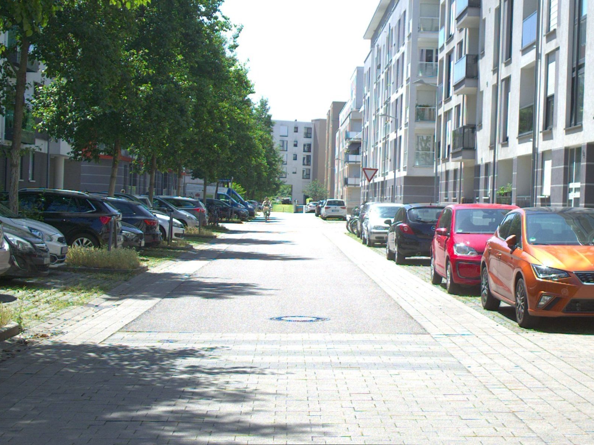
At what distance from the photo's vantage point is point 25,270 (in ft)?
65.2

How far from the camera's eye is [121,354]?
12.5 m

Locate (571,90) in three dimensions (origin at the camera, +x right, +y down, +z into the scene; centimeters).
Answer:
(761, -365, 3523)

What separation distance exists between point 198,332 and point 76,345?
2.11 m

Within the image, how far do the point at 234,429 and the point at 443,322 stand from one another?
26.1ft

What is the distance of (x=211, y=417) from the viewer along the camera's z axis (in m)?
9.04

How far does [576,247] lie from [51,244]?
28.9 ft

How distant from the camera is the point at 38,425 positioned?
27.9 ft

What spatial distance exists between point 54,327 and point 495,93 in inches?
1413

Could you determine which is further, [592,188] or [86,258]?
[592,188]

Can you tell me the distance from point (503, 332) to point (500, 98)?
3382cm

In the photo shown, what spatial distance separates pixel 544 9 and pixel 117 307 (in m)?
26.3

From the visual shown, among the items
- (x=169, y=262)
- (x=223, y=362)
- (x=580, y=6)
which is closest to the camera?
(x=223, y=362)

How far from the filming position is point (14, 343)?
519 inches

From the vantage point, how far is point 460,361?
12.3m

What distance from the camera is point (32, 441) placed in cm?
807

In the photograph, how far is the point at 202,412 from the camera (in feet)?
29.8

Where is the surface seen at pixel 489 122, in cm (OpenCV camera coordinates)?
(760, -393, 5025)

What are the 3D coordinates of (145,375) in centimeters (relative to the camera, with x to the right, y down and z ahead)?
(-130, 131, 1098)

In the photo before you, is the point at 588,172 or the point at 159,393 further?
the point at 588,172

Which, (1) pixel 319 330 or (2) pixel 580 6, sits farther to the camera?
(2) pixel 580 6

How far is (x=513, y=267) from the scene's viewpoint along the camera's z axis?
16344 millimetres

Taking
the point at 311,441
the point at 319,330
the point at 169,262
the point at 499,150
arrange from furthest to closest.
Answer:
the point at 499,150, the point at 169,262, the point at 319,330, the point at 311,441
